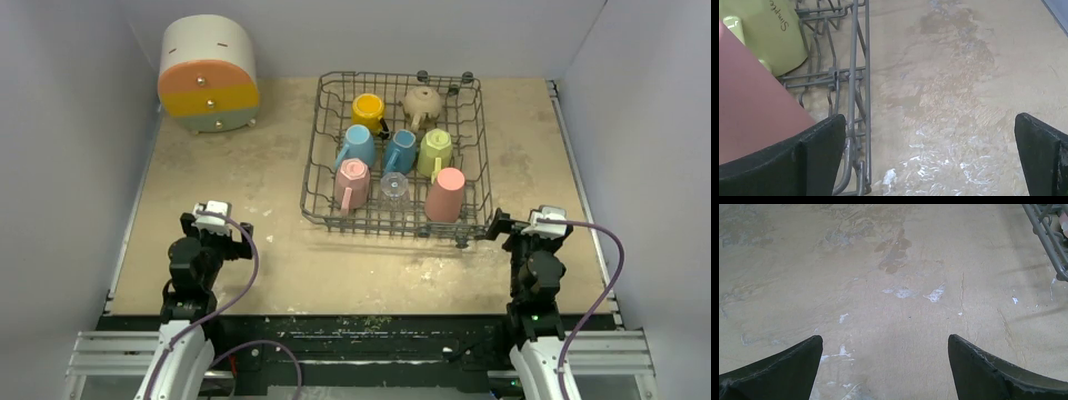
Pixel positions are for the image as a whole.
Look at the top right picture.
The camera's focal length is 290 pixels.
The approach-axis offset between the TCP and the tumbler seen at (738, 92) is 1.2 in.
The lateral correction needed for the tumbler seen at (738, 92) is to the left.
